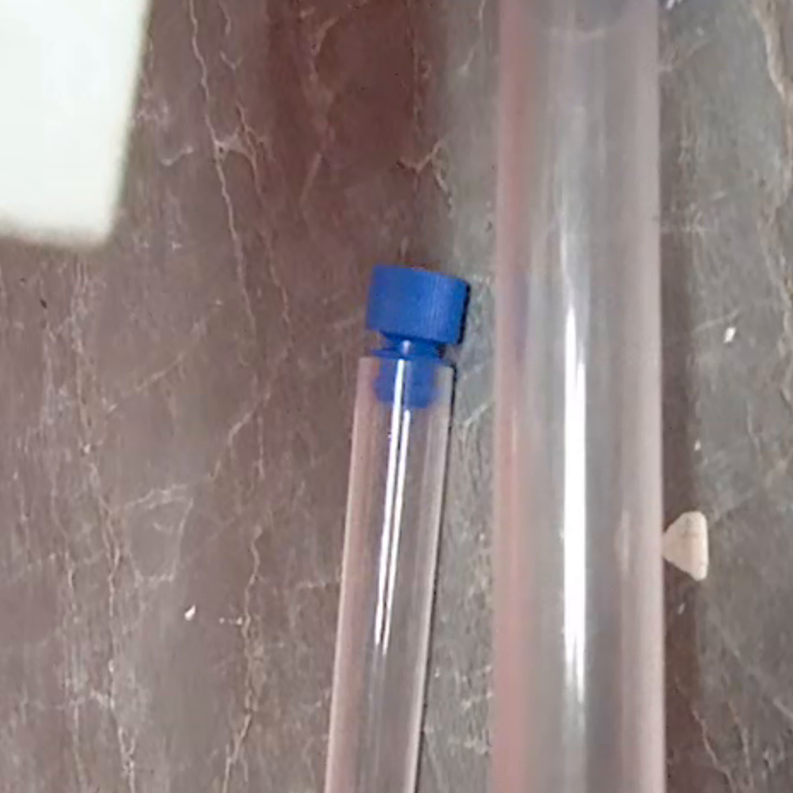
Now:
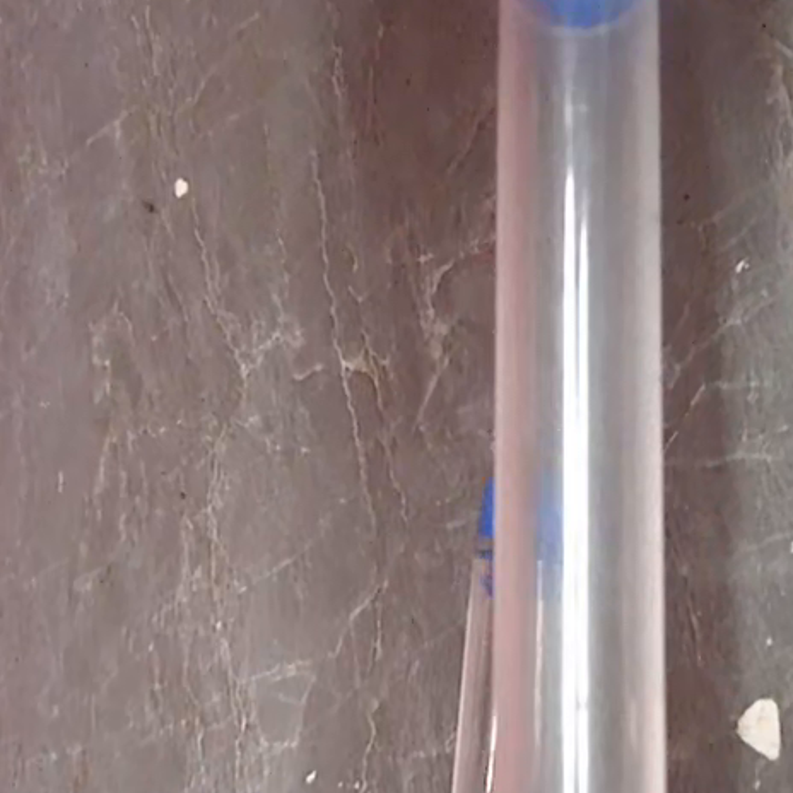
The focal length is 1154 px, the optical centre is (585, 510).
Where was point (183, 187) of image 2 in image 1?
out of view
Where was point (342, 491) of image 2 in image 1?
[218, 291]
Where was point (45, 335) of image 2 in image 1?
out of view
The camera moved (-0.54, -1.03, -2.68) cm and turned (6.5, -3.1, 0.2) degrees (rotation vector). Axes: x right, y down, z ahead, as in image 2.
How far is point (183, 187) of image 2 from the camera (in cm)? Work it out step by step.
Same point in image 1: out of view, so can't triangulate
Depth by eye ≈ 33.5 cm
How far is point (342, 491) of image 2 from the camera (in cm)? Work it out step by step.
Same point in image 1: (218, 291)
Lens distortion: small, but non-square pixels can throw off triangulation
Depth by eye ≈ 26.8 cm
